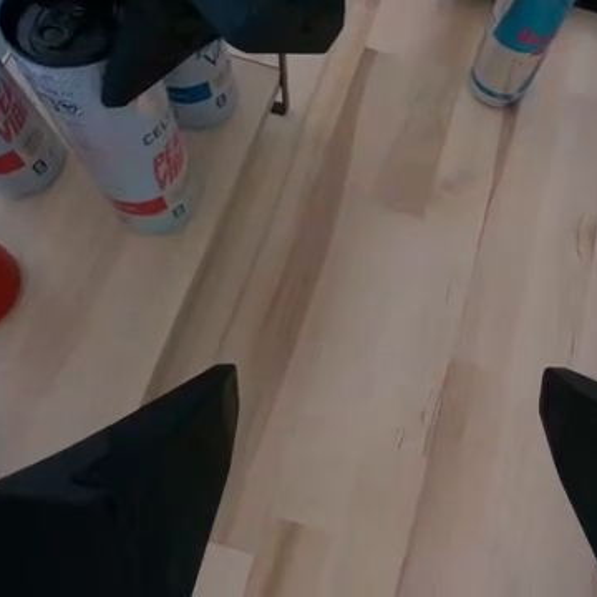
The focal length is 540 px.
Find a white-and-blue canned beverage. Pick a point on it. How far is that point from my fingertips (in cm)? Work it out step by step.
Where the fingertips would meet: at (405, 398), depth ~ 11.0 cm
White-and-blue canned beverage: at (514, 42), depth ~ 39.8 cm
Forward = object depth - fingertip depth = 39.8 - 11.0 = 28.8 cm
Right of the fingertips ~ 10.9 cm
Down from the fingertips ~ -21.4 cm
Straight-line distance = sqrt(forward**2 + right**2 + down**2) = sqrt(28.8**2 + 10.9**2 + (-21.4)**2) = 37.5 cm
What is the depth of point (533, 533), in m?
0.36
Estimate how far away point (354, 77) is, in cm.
46.9
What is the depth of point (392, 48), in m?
0.48
